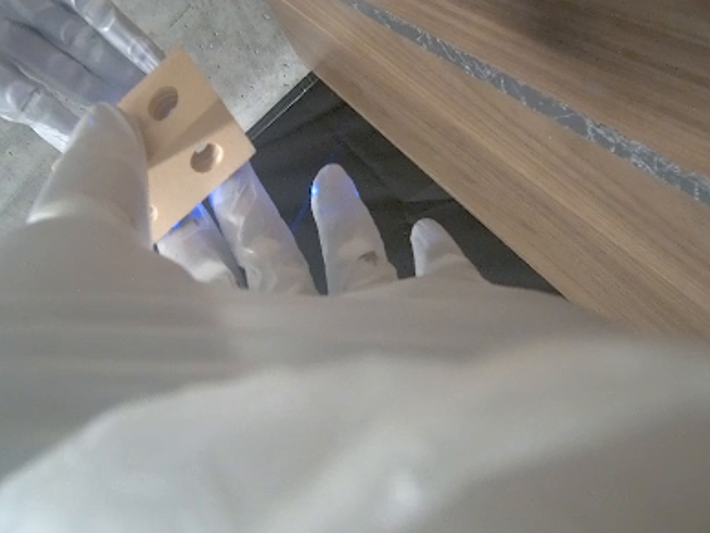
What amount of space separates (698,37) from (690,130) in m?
0.04

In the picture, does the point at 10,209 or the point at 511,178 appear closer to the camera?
the point at 511,178

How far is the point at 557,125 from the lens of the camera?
0.28 meters

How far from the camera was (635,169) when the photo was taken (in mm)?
250

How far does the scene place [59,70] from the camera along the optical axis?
0.22 meters

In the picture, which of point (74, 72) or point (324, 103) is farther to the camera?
point (324, 103)

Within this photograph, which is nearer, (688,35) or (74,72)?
(688,35)

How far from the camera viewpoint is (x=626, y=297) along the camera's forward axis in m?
0.37

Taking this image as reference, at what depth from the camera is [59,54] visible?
0.22 metres

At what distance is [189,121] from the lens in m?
0.12

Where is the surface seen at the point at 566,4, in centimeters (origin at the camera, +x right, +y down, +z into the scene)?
(9.5, -11.2, 20.7)

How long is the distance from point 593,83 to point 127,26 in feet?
0.86

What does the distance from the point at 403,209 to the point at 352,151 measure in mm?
150

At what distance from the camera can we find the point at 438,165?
0.53 meters

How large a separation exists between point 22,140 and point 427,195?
68.9 cm

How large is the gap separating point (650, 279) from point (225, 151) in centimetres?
30.9

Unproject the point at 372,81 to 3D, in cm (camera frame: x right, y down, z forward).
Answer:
(1.8, -21.3, 51.9)

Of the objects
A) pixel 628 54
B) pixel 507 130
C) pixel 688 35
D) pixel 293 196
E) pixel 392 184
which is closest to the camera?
pixel 688 35

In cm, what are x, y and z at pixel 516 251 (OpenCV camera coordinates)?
(18.0, -1.6, 50.7)

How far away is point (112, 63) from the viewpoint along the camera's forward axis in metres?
0.24

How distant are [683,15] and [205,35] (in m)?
0.73

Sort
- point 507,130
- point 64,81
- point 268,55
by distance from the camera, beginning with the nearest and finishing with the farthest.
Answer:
1. point 64,81
2. point 507,130
3. point 268,55

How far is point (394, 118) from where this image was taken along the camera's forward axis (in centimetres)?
54.7
